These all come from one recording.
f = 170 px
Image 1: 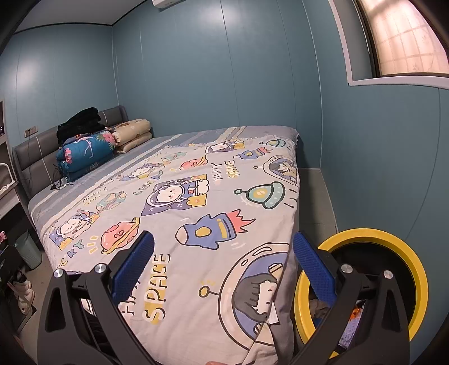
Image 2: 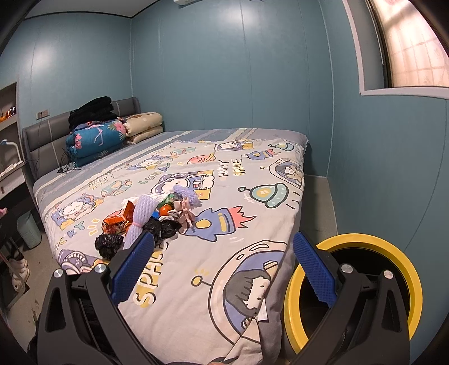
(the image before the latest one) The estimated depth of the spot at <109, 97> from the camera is 77.4 in.
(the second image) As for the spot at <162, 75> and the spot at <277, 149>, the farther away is the spot at <162, 75>.
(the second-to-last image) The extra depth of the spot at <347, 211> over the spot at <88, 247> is 15.2 in.
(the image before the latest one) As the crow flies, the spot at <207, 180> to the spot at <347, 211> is 31.3 in.
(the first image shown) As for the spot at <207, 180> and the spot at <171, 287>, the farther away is the spot at <207, 180>.
